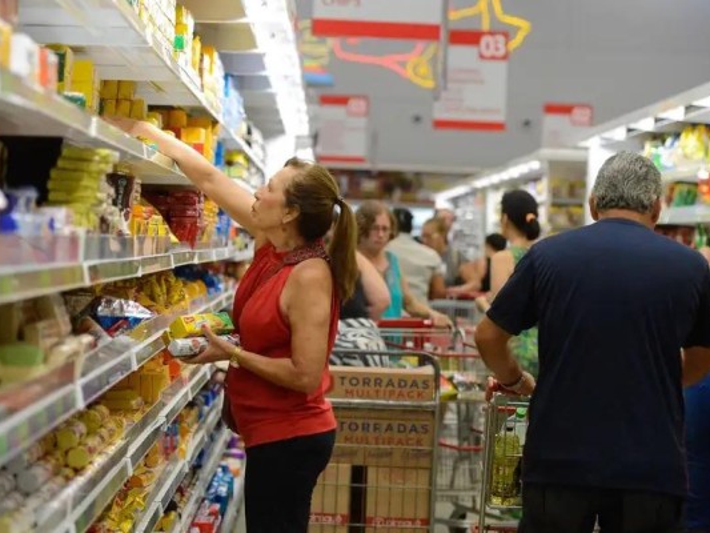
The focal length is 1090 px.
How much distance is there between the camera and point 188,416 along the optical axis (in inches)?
182

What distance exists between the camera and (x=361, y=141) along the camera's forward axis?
1543 cm

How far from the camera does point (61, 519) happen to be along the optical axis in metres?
2.18

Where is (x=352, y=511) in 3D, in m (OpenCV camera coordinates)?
(-0.01, 0.97, 4.34)

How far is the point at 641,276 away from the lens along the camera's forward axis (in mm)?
2731

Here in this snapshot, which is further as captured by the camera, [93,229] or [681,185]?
[681,185]

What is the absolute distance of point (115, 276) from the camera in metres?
2.48

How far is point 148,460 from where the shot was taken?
11.8 feet

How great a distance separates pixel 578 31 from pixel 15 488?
15987 mm

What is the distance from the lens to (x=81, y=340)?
226cm

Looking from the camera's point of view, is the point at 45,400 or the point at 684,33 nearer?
the point at 45,400

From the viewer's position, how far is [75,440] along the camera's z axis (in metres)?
2.48

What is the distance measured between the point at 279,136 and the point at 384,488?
14.9ft

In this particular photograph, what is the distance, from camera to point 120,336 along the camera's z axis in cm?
275

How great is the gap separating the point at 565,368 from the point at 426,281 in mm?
5222

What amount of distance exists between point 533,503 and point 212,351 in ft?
3.19

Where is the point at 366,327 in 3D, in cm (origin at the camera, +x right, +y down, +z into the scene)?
(6, 28, 500)

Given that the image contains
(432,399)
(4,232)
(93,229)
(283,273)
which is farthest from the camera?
(432,399)

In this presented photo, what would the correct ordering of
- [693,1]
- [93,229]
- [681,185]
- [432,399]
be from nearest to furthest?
[93,229] → [432,399] → [681,185] → [693,1]

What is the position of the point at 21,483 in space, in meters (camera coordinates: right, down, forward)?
(-0.65, 0.42, 2.16)

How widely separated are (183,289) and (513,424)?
1.31 metres

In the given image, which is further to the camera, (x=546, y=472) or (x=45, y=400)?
(x=546, y=472)

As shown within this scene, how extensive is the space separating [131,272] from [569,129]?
13532mm
